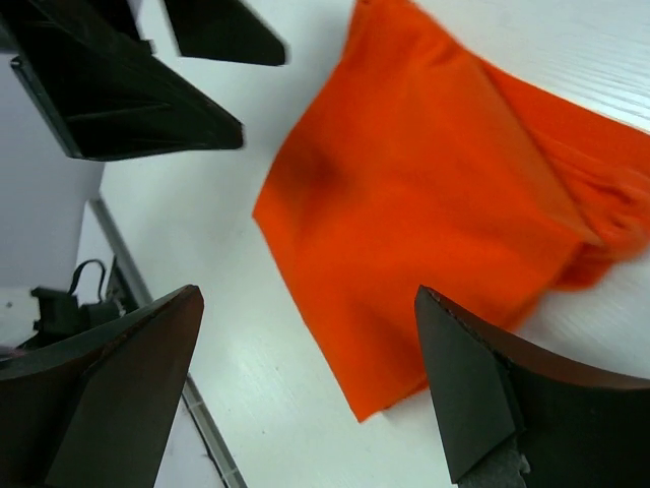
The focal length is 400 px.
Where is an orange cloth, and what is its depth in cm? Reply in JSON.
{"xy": [430, 170], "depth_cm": 22.8}
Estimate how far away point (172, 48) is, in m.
0.538
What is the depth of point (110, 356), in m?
0.086
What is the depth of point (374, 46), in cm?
25.8
